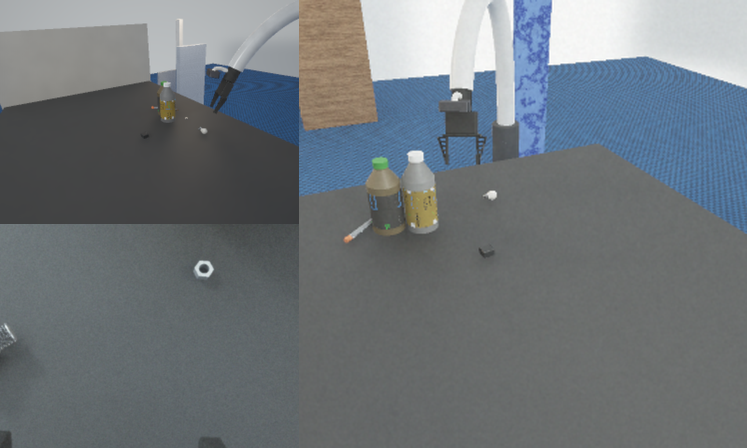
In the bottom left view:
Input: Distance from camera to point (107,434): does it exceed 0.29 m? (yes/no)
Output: No.
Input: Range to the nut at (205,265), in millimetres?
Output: 212 mm.
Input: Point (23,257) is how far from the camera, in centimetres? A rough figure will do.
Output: 21 cm.
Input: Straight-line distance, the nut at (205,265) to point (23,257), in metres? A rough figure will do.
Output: 0.11 m.
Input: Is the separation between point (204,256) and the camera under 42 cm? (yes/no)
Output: Yes.
